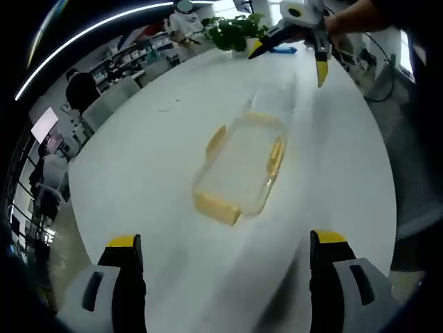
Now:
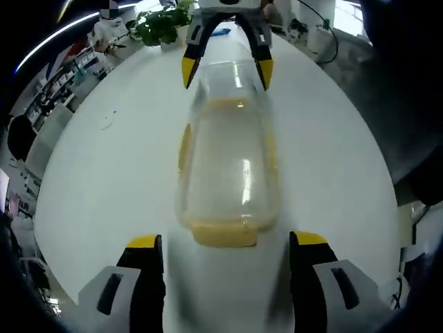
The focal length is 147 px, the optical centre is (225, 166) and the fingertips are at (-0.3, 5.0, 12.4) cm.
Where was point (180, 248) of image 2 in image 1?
[182, 209]
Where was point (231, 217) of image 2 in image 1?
[226, 199]
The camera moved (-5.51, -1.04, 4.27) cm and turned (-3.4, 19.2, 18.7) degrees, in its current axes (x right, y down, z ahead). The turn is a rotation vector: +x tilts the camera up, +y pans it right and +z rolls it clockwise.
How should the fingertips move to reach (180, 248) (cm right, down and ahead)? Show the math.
Match in image 1: (182, 209)
Lens distortion: too large to triangulate
Estimated depth ≈ 13.3 cm
Right of the camera ≈ -4.8 cm
Down from the camera ≈ 8.6 cm
Offset = (right, down, depth) - fingertips = (-4.8, 8.6, 13.3) - (-0.3, 5.0, 12.4) = (-4.5, 3.6, 0.9) cm
Would the fingertips close on that exact spot? no
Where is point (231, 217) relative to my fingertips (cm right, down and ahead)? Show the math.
Match in image 1: (226, 199)
Lens distortion: small
With the camera's turn undone = (226, 199) rotated by (3.4, -19.2, -18.7) degrees = (186, 197)
Parallax in x = 186 - 231 = -45 px
Pixels from centre = 186 - 225 = -39 px
Depth = (focal length × move right - pixels from centre × move ahead) / parallax = (147 × (-5.51) - (-39) × 4.27) / (-45) = (-809.97 - (-166.53)) / (-45) = -643.44 / (-45) = 14.3 cm
Right of the camera ≈ 0.5 cm
Down from the camera ≈ 5.2 cm
Offset = (right, down, depth) - fingertips = (0.5, 5.2, 14.3) - (-0.3, 5.0, 12.4) = (0.8, 0.2, 1.9) cm
Would the fingertips close on that exact spot? no
